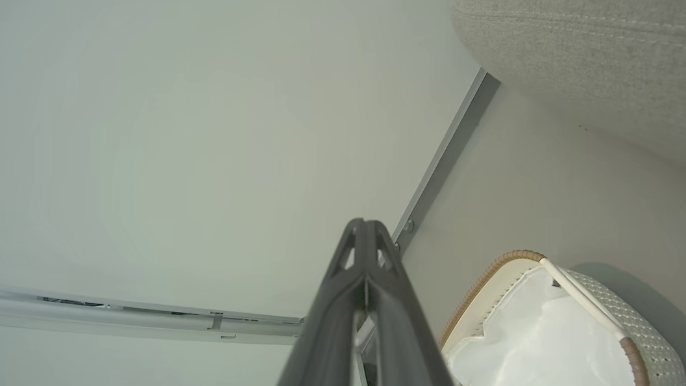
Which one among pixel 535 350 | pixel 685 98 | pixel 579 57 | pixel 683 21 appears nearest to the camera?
pixel 683 21

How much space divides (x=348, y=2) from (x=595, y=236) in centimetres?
57.6

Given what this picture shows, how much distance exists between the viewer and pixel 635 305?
37.3 cm

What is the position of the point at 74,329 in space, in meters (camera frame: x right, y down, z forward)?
(-0.653, 0.329, 0.735)

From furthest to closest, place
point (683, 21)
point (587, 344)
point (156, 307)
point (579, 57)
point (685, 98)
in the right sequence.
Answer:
point (156, 307)
point (587, 344)
point (579, 57)
point (685, 98)
point (683, 21)

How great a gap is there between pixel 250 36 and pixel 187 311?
0.765 metres

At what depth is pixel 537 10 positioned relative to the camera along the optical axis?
24.7cm

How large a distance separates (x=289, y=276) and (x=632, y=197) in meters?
0.798

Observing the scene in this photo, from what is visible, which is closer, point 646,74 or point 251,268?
point 646,74

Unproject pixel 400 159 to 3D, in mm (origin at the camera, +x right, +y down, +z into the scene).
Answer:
(140, -81, 774)

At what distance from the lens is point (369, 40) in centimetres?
64.2

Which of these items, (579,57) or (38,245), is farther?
(38,245)

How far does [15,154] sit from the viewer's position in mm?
644

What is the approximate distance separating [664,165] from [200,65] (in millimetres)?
760

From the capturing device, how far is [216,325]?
87.4 cm

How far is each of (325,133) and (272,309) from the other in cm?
59.7

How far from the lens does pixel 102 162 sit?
0.685 meters

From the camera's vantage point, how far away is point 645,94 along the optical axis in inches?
7.54

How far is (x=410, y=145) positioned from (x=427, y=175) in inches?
3.74

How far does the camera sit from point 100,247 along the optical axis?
0.789m

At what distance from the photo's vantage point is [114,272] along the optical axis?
0.835 m

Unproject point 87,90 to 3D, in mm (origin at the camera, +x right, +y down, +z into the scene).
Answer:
(-475, -190, 613)

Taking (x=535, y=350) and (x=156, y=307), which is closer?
(x=535, y=350)
